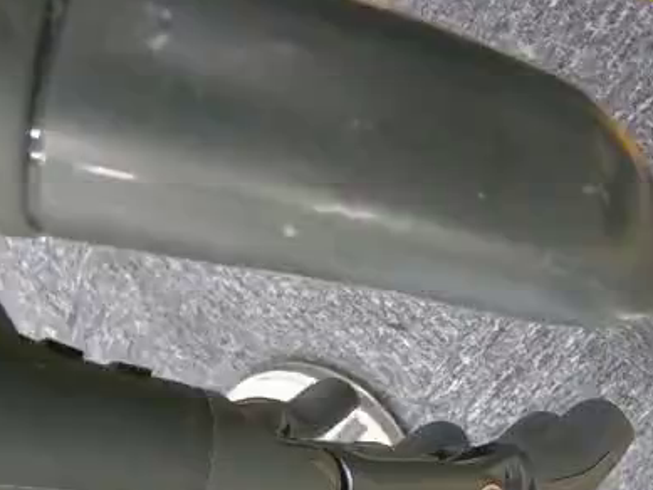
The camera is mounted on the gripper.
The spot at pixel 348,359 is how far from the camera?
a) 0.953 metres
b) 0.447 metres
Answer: a
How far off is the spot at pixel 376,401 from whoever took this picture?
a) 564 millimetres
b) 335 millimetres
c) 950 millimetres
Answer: c
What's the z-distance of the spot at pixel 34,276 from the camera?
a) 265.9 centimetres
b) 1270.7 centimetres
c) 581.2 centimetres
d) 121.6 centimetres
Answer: d
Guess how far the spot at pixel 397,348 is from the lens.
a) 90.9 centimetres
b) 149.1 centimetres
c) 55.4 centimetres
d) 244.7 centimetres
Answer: a
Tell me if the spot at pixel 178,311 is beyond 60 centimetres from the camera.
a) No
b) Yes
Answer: b
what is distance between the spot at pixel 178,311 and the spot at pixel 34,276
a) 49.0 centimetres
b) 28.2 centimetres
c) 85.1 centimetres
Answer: b
